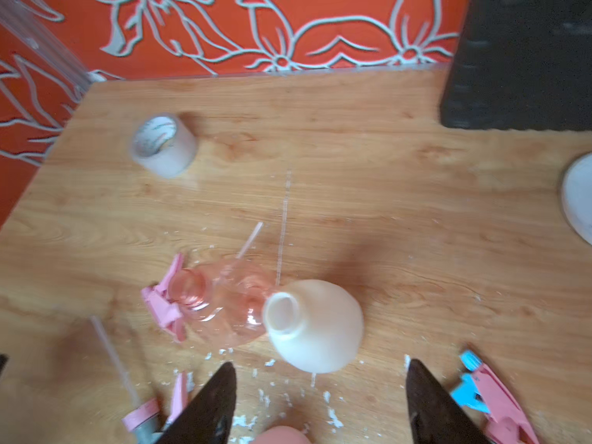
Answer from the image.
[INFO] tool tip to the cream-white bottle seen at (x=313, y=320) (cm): 9
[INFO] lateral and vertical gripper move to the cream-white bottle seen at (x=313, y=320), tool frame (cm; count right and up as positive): [-1, -5]
